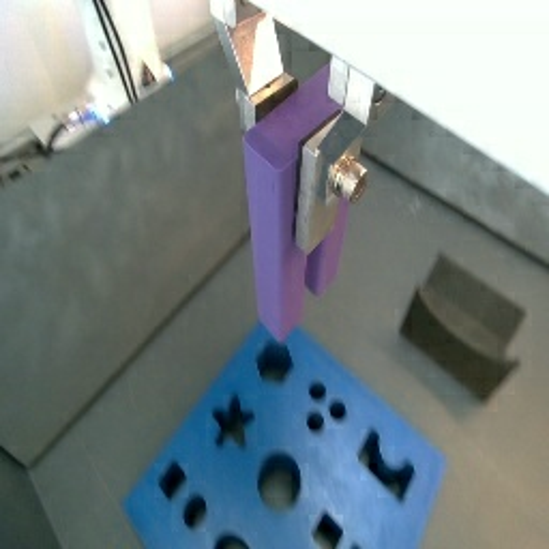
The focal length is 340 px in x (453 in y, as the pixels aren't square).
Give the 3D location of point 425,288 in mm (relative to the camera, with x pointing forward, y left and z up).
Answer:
(487, -229, -13)

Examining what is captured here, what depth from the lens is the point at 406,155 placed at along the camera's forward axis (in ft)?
1.980

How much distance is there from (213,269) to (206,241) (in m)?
0.033

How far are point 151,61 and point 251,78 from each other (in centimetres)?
55.1

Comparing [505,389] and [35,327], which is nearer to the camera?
[35,327]

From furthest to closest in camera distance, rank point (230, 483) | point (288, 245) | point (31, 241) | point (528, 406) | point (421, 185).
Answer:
1. point (421, 185)
2. point (528, 406)
3. point (31, 241)
4. point (230, 483)
5. point (288, 245)

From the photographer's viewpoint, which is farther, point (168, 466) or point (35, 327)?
point (35, 327)

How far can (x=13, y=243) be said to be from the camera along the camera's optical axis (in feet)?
1.201

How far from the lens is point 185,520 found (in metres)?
0.317

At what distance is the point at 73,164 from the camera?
15.83 inches

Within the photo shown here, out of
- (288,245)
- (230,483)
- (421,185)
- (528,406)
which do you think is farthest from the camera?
(421,185)

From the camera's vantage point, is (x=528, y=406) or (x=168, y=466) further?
(x=528, y=406)

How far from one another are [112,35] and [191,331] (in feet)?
1.229

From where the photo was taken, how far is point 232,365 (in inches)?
15.23

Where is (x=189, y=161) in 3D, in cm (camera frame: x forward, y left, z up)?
(49.0, 11.4, 12.6)

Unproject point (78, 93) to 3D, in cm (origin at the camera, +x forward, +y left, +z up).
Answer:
(70.6, 40.3, 29.3)

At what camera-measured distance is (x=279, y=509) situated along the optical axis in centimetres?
35.5

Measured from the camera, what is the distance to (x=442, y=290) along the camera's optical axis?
478 mm

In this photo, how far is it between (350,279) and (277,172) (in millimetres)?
406

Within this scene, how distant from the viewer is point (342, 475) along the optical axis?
1.075ft

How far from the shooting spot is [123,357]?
1.441 ft

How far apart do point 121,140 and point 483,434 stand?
0.525 metres

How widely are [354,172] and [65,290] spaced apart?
39.3 centimetres
